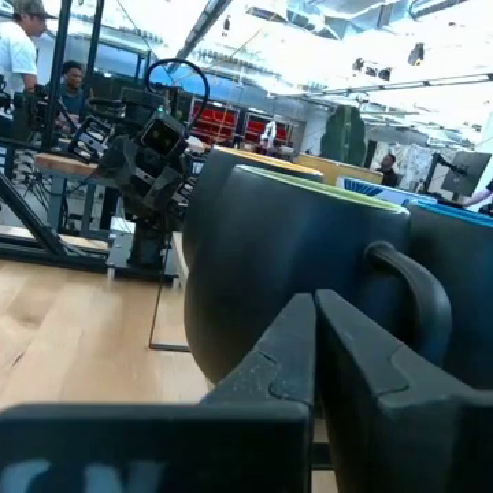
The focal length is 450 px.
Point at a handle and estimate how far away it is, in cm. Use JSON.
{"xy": [430, 300], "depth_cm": 13.1}
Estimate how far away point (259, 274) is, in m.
0.155
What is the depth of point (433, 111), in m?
5.273
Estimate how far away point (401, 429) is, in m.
0.053
